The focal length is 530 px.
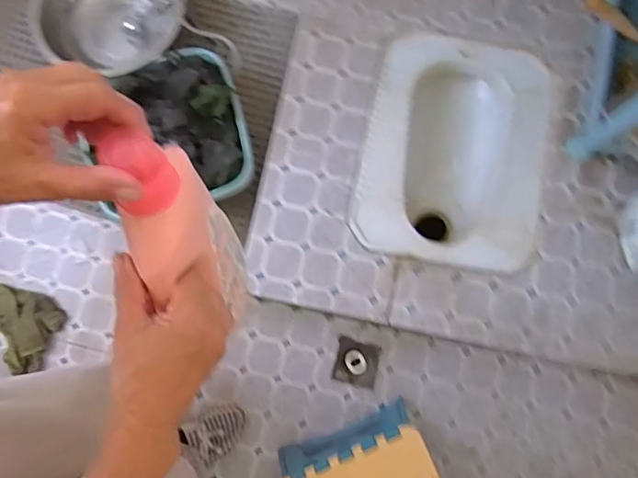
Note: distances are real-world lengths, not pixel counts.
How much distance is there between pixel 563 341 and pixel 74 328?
3.312 ft

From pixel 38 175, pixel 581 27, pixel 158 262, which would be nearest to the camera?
pixel 38 175

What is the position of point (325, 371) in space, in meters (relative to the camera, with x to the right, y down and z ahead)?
(0.015, 0.283, 1.134)

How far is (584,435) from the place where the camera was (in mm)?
1088

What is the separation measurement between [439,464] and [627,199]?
2.198ft

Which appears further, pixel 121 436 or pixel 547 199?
pixel 547 199

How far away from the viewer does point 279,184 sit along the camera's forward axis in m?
1.08

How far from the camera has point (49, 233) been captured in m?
1.18

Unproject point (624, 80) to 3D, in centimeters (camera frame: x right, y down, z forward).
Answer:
(62.5, -32.4, 108.6)

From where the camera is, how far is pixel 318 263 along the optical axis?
1.06 meters

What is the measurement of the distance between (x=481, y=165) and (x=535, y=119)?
0.16 metres

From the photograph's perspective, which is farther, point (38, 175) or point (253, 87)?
point (253, 87)

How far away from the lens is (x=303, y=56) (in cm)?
116.6

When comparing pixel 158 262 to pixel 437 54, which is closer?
pixel 158 262

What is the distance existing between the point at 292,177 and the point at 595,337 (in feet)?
2.19

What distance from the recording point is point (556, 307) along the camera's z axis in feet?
3.45

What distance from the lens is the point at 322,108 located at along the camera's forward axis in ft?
3.63

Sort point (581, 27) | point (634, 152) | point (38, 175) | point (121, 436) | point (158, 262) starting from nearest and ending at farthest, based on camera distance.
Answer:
point (38, 175) < point (121, 436) < point (158, 262) < point (634, 152) < point (581, 27)

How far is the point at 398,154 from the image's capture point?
44.21 inches

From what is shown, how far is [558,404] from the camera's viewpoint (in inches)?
43.53

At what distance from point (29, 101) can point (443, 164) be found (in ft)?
3.17

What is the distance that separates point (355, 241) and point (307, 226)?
0.330ft

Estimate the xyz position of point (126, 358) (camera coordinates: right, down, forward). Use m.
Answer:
(-0.133, 0.082, 0.368)
